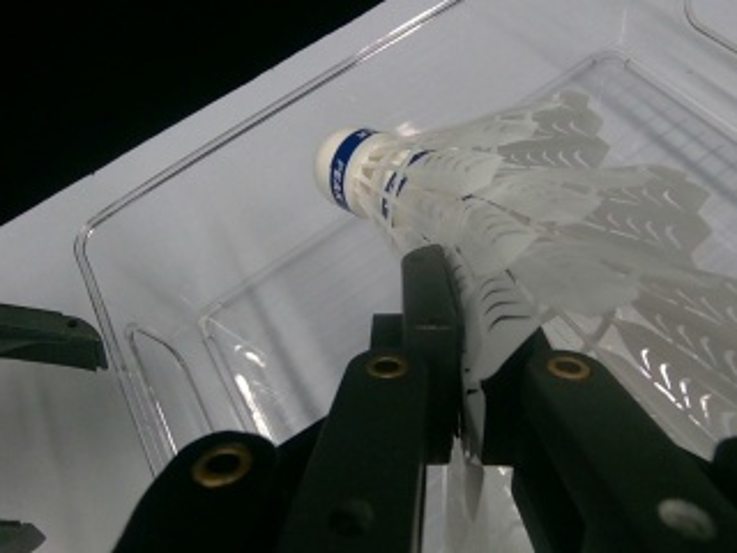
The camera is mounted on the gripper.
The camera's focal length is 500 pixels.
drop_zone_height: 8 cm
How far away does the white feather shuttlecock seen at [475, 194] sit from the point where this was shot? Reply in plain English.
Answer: It's about 11.7 cm away.
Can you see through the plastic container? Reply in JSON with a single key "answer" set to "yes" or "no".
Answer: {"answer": "yes"}
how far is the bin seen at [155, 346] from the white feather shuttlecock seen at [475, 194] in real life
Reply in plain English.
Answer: roughly 18.6 cm
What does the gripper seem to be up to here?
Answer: Handling a shuttlecock at a clear tray
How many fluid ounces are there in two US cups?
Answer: There are 16 US fluid ounces in two US cups.
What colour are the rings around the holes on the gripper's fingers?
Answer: Brassy gold
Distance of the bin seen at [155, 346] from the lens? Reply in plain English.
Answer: About 24.4 cm from the camera.
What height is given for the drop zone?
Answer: The drop zone height is given as 8 cm.
